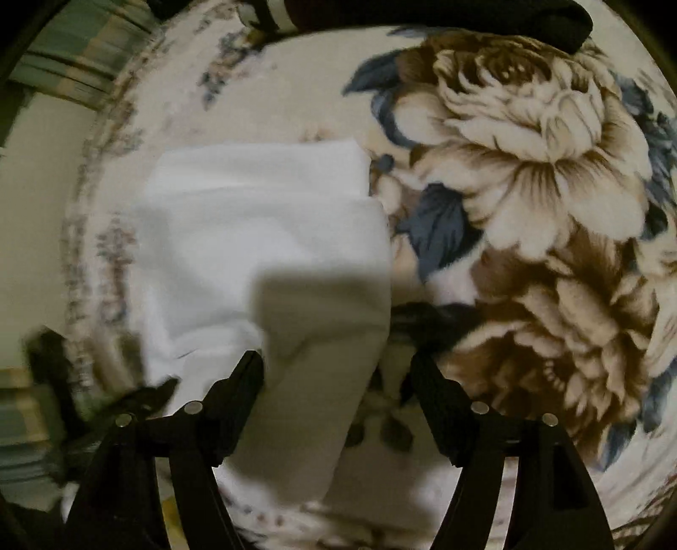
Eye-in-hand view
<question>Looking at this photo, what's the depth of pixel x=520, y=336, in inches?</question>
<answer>4.2 inches.</answer>
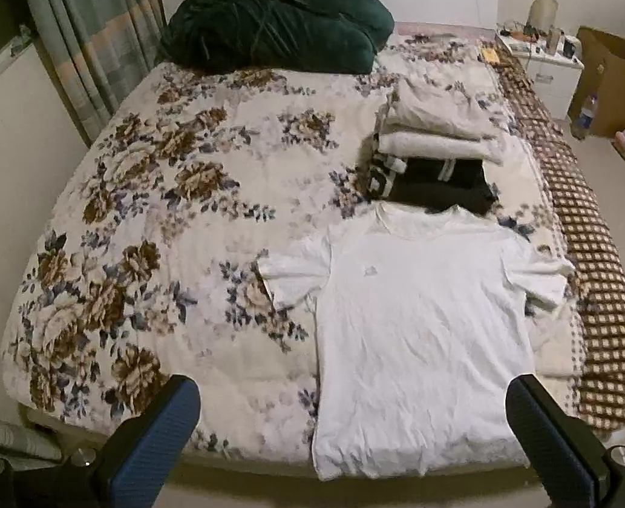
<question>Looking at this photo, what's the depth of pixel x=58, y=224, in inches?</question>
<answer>37.5 inches.</answer>
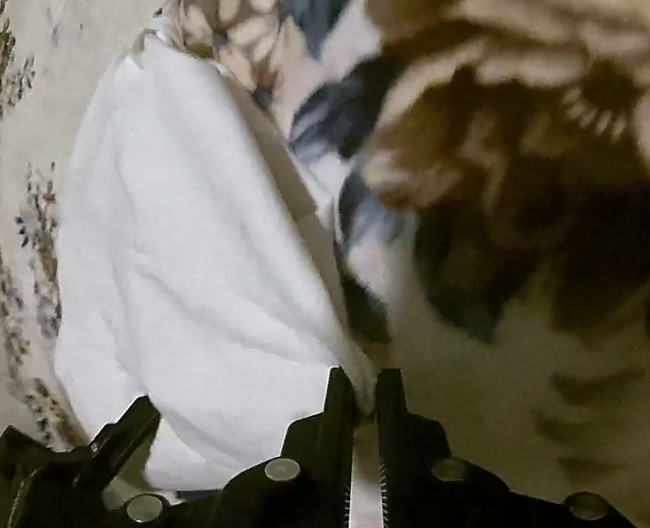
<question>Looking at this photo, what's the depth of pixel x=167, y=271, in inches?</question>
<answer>6.8 inches.</answer>
